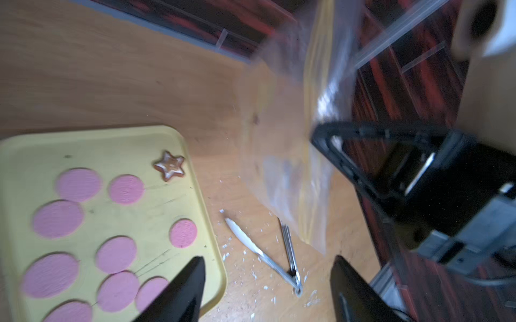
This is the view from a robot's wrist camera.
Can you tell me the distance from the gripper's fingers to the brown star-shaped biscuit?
28.7 cm
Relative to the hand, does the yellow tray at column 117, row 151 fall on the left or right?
left
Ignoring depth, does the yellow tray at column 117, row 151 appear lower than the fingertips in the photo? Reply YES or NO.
NO
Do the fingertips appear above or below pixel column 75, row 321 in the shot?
above
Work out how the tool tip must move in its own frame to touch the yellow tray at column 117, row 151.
left 23.4 cm; down 2.6 cm; forward 20.2 cm
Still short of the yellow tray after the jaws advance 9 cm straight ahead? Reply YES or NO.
YES
